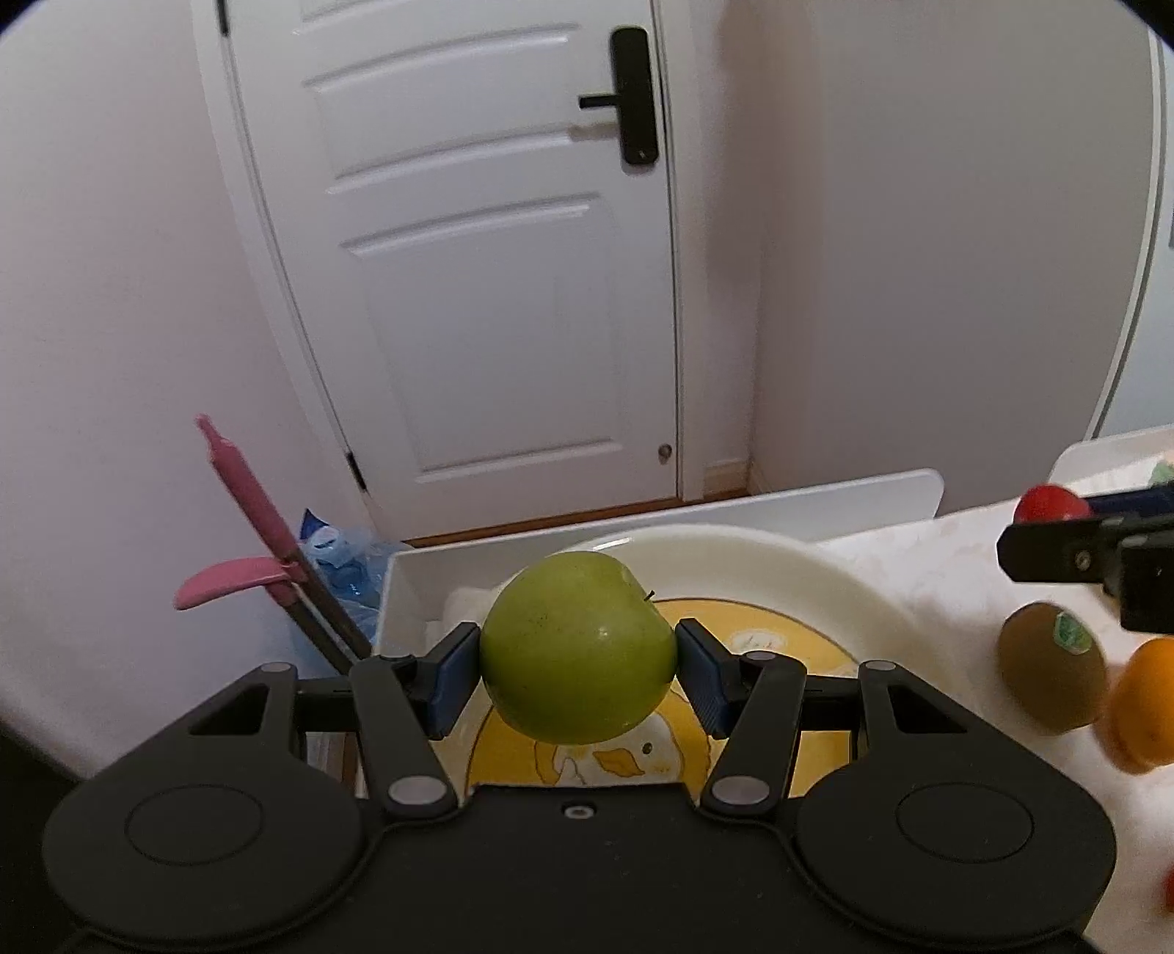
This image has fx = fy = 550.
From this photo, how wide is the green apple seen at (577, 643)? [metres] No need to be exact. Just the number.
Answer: 0.05
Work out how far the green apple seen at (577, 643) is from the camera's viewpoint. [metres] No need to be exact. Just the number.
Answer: 0.12
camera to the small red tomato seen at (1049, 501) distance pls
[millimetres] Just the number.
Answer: 123
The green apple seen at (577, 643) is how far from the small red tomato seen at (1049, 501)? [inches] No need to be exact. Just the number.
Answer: 6
